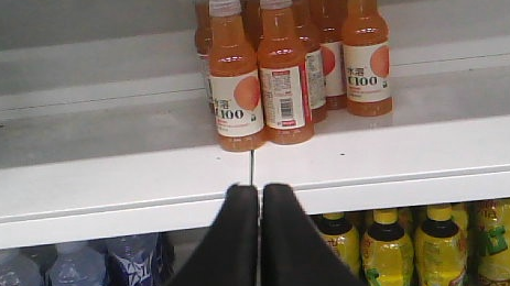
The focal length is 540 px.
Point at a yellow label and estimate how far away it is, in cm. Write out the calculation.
Location: (388, 260)
Edges: (365, 276), (411, 276)
Size in the image = 411 - 365 = 46 px
True size ≈ 5.9 cm
Depth = focal length × true size / size in the image = 540 × 5.9 / 46 = 69.3 cm
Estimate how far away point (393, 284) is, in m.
0.710
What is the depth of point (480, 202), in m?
0.768
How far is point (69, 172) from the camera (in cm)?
71.0
